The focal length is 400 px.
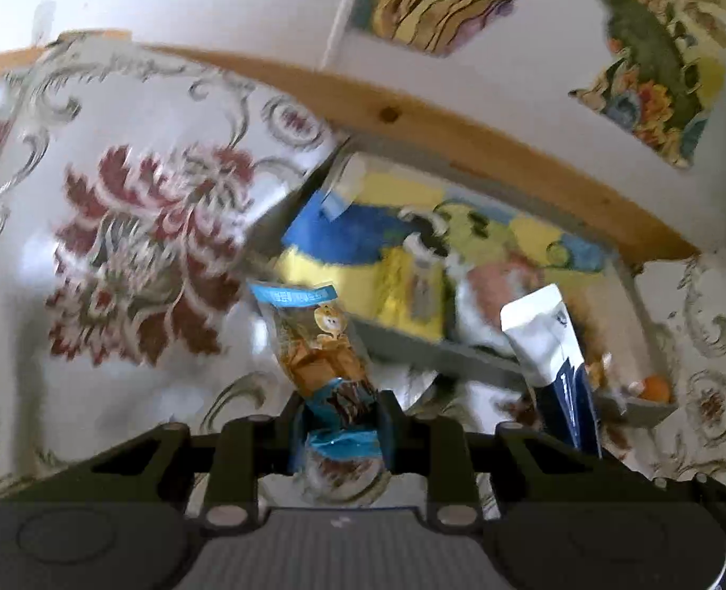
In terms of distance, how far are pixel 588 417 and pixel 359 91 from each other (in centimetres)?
38.1

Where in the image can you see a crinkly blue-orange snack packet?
(321, 347)

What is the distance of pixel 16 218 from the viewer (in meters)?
0.16

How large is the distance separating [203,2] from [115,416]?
51.8 centimetres

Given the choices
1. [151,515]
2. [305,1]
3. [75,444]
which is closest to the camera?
[151,515]

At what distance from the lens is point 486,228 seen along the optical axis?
41.2 centimetres

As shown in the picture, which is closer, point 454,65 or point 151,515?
point 151,515

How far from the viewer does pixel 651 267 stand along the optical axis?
0.39m

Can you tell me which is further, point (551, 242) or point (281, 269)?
point (551, 242)

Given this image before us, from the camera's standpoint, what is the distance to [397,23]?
0.40m

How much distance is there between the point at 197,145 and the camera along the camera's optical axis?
268mm

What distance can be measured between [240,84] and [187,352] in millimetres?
244

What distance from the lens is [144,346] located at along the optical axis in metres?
0.22

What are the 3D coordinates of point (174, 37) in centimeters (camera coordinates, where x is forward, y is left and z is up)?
(41.7, 25.9, 36.7)

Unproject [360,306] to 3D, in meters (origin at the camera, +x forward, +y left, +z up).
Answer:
(0.283, 0.002, -0.008)

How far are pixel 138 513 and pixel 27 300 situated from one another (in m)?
0.19

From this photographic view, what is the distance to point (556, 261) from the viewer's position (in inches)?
16.27

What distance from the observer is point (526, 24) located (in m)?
0.38
